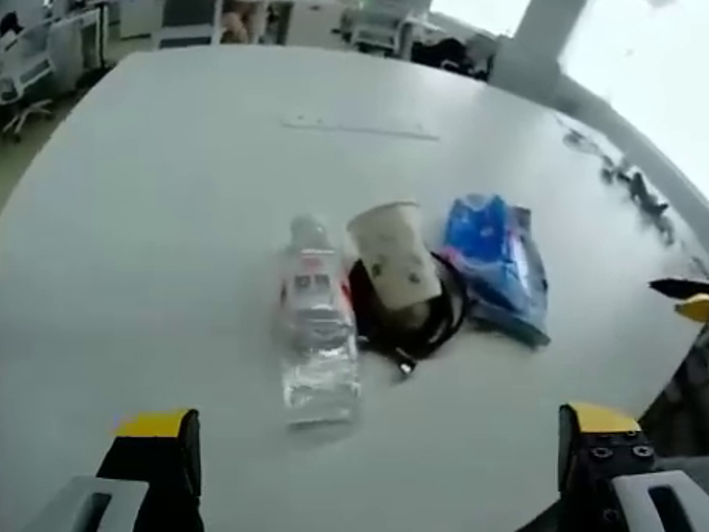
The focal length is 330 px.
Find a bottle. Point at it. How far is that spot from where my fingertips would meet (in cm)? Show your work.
Where the fingertips would meet: at (362, 398), depth ≈ 12.4 cm
Bottle: at (322, 386), depth ≈ 24.0 cm
Ahead = object depth − fingertip depth = 24.0 − 12.4 = 11.6 cm
Right of the fingertips ≈ -3.3 cm
Down from the fingertips ≈ 3.7 cm
Total distance = √(ahead² + right² + down²) = √(11.6² + (-3.3)² + 3.7²) = 12.6 cm
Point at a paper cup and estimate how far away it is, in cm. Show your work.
Location: (394, 254)
Edge pixels: (379, 206), (410, 305)
Size in pixels = √((410 − 379)² + (305 − 206)²) = 104 px
True size ≈ 8.2 cm
Depth = focal length × true size ÷ size in pixels = 330 × 8.2 ÷ 104 = 26.0 cm
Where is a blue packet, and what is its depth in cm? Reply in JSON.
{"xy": [490, 246], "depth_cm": 34.1}
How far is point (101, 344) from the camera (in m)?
0.201
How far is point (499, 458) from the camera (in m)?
0.232
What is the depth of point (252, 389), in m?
0.223
